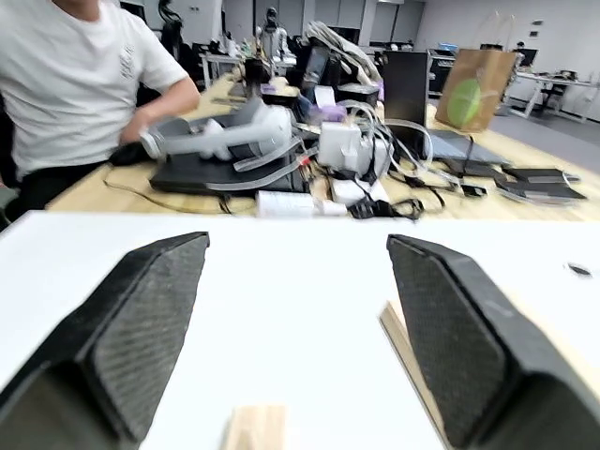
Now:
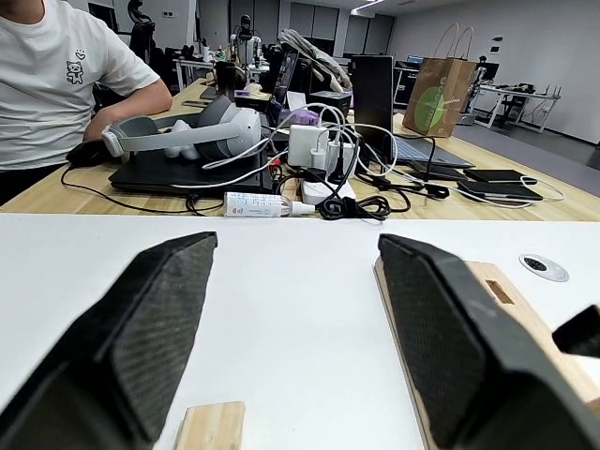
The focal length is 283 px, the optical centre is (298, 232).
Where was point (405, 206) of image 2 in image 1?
[439, 207]
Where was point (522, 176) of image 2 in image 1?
[566, 176]
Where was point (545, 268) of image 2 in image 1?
[588, 272]
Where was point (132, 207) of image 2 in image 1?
[169, 208]
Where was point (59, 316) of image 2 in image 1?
hidden
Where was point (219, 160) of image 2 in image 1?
[251, 161]
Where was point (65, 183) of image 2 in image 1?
[107, 183]
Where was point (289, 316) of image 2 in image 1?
[324, 320]
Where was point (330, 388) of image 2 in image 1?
[367, 395]
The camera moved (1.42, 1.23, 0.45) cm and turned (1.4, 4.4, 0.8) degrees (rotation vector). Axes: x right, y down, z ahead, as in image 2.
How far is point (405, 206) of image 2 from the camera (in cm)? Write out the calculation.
Match in image 1: (439, 207)
Lens distortion: small
Corrected for the turn = (439, 207) rotated by (-1.4, -4.4, -0.8) degrees = (412, 213)
Parallax in x = 412 - 405 = 7 px, too small to triangulate
Estimated depth ≈ 55.1 cm
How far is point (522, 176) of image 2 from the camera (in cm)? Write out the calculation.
Match in image 1: (566, 176)
Lens distortion: small
Corrected for the turn = (566, 176) rotated by (-1.4, -4.4, -0.8) degrees = (526, 183)
Parallax in y = 183 - 176 = 7 px, too small to triangulate
Estimated depth ≈ 75.9 cm
